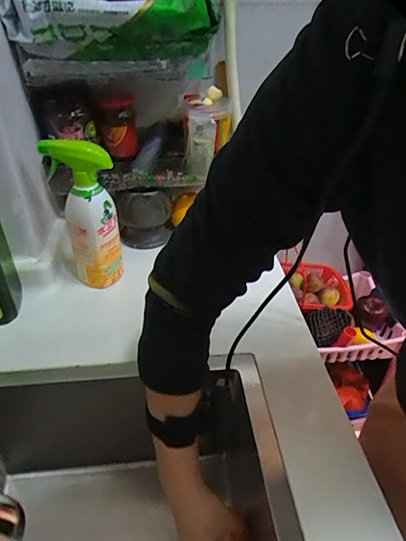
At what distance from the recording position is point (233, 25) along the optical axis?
619 millimetres

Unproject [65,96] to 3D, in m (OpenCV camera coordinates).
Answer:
(-0.203, -0.256, 0.582)

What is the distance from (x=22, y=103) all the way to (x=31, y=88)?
38 mm

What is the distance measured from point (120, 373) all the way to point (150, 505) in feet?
0.70

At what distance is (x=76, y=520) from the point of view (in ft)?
1.80

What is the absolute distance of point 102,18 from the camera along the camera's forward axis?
0.50m

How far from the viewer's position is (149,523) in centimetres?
55.6

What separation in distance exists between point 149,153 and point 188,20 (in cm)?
22.1

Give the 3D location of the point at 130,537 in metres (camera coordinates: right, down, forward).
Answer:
(-0.099, 0.363, 0.542)

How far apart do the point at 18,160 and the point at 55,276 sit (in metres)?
0.19

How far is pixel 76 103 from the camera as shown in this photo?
0.60 meters

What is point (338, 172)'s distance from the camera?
0.748 feet

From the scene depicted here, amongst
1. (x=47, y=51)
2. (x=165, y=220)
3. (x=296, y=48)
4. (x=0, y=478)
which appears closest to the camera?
(x=296, y=48)

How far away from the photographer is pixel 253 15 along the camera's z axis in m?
0.61

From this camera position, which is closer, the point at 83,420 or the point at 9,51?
the point at 9,51

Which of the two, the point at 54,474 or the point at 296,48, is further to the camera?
the point at 54,474

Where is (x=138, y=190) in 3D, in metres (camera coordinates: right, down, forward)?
(-0.112, -0.138, 0.683)

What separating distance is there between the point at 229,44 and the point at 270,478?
61.4 cm

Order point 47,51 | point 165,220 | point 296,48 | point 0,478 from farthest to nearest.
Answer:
point 165,220
point 0,478
point 47,51
point 296,48

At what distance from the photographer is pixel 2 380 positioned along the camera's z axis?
1.624 feet

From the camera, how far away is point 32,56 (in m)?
0.54

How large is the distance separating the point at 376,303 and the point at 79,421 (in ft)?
2.10

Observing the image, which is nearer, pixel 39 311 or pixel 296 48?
pixel 296 48
